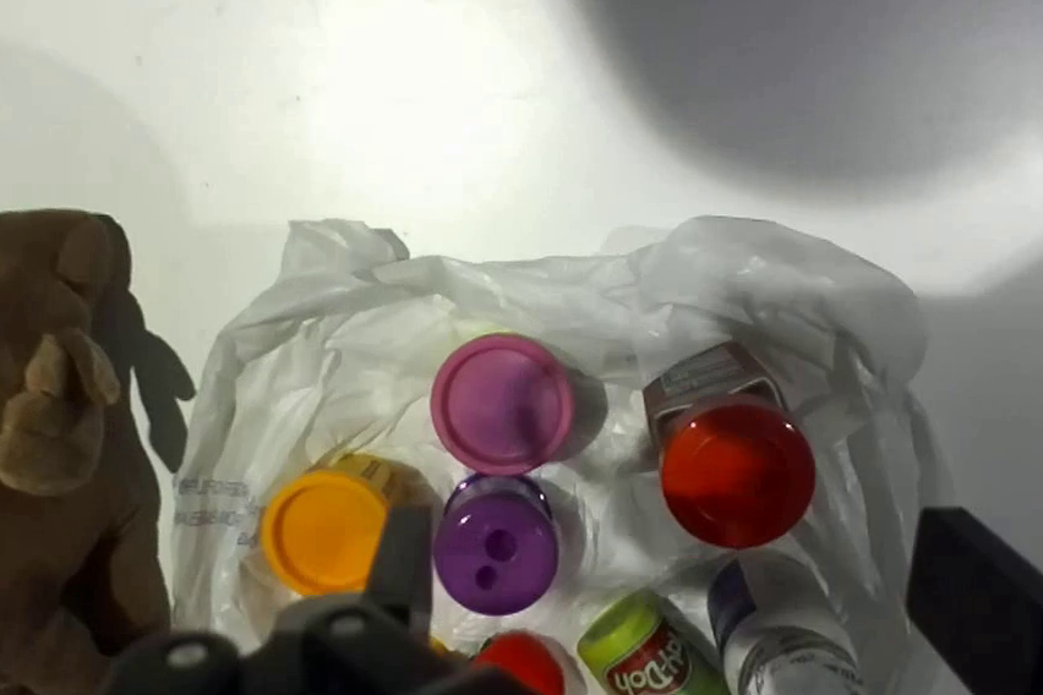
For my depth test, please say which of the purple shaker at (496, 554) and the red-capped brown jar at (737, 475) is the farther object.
purple shaker
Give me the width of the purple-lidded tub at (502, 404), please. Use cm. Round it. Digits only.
5
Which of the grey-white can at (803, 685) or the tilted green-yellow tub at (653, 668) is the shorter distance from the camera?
grey-white can
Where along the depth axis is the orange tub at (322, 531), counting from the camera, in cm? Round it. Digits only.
34
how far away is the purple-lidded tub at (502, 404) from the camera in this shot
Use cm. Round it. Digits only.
32
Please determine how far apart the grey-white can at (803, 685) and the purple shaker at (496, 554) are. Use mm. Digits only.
111
